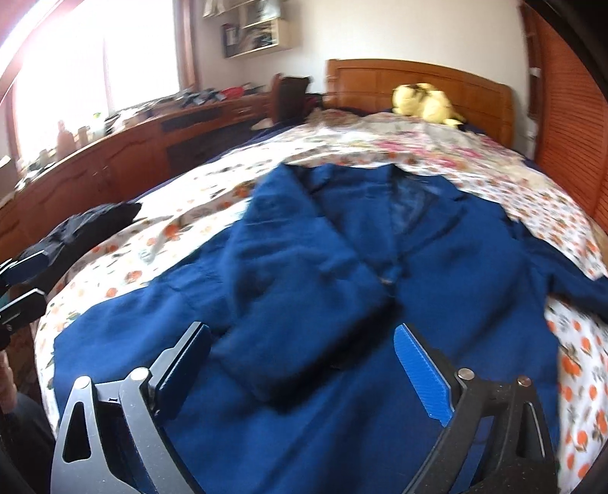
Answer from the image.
Query: Taking pixel (384, 384) as the closer one, how much farther is pixel (286, 57)?
Result: 140.3 cm
Query: Less than 16 cm between the lens and pixel (473, 277)?
Result: No
Query: How far would I have to move to get from pixel (384, 384) to pixel (169, 141) in a straight line?
Result: 134.0 cm
